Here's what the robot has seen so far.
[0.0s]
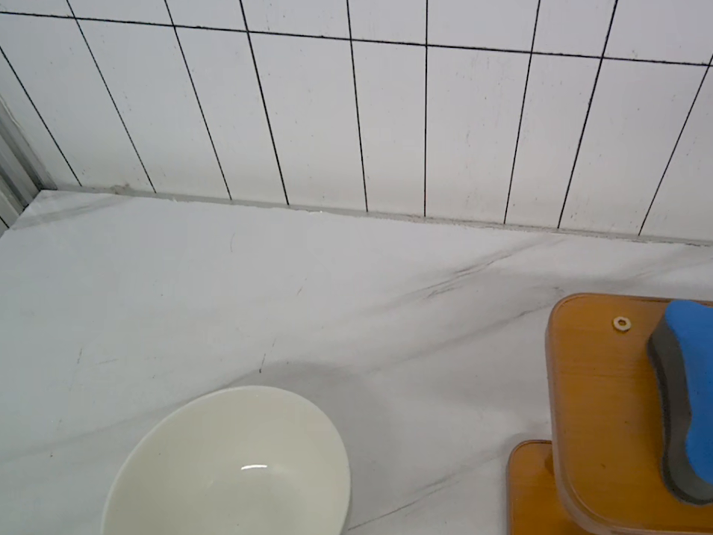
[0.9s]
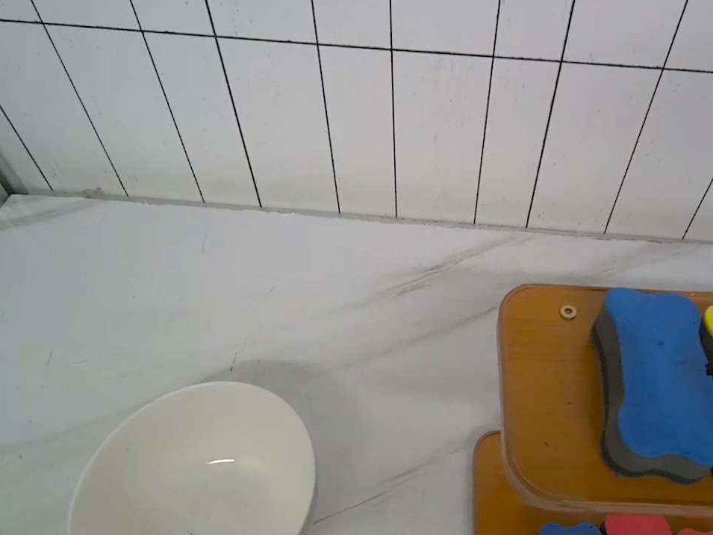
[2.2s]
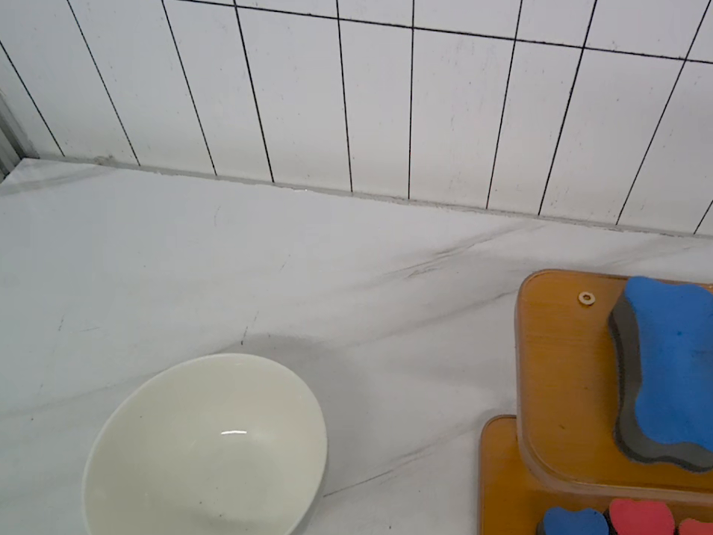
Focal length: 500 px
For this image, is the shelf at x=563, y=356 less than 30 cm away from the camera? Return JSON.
{"answer": true}

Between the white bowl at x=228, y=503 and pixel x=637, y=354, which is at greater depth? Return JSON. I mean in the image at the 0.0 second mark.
{"answer": "white bowl at x=228, y=503"}

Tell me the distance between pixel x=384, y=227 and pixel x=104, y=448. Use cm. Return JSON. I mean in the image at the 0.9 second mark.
{"answer_cm": 28}

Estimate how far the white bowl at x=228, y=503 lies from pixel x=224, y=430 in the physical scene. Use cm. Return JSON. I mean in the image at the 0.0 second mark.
{"answer_cm": 4}

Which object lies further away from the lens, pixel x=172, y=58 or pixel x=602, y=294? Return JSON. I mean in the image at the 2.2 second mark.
{"answer": "pixel x=172, y=58"}

